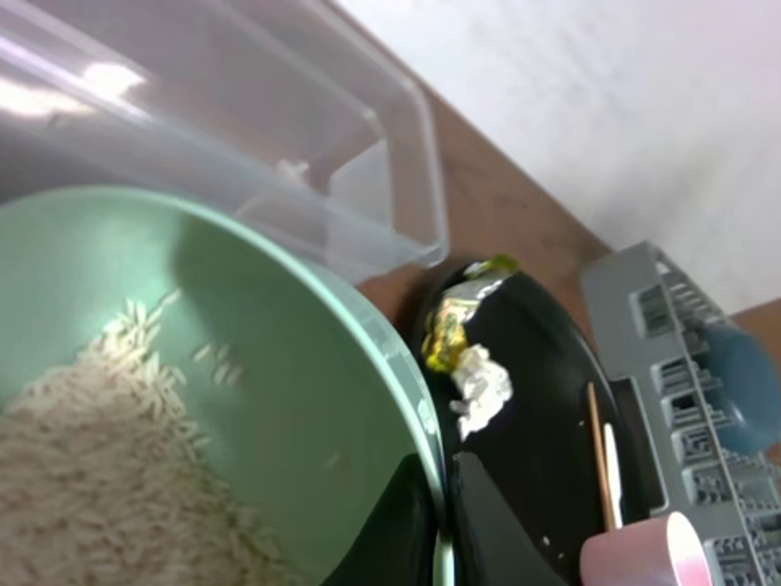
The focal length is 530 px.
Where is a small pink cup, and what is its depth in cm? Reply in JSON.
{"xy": [650, 554], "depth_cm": 39.2}
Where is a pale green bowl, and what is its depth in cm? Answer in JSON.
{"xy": [26, 279], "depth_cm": 10.9}
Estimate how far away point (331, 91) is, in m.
0.31
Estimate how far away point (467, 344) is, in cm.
41.0
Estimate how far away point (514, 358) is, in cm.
48.8
